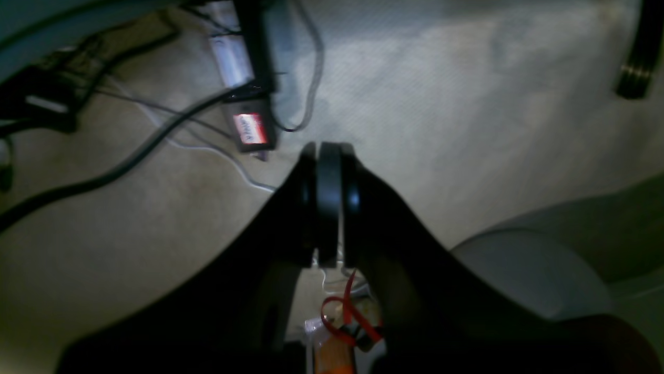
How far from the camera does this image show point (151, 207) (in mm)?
875

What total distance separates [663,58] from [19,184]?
5.751ft

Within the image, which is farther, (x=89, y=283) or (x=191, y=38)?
(x=89, y=283)

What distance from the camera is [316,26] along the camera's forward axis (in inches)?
24.26

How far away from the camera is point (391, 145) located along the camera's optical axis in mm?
819

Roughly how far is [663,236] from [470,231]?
90.8 centimetres

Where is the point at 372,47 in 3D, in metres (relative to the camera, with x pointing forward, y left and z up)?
(0.653, -0.092, 0.317)

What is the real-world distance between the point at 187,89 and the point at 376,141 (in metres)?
0.489

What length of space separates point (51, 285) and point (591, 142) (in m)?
1.894

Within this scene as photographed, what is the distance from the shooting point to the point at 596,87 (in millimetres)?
761

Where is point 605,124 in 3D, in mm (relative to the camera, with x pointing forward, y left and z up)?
(838, -814, 184)

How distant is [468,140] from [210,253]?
3.022ft

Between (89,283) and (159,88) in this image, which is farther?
(89,283)

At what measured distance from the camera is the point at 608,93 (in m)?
0.773

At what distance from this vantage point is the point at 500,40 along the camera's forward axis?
66.6cm

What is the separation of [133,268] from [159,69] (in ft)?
2.462

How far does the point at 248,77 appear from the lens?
2.023 feet

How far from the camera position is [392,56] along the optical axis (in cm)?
66.8

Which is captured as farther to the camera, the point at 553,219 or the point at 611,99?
the point at 553,219

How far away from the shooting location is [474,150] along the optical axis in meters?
0.852

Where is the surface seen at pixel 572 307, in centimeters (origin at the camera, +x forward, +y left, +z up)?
(84.4, -72.0, -36.0)
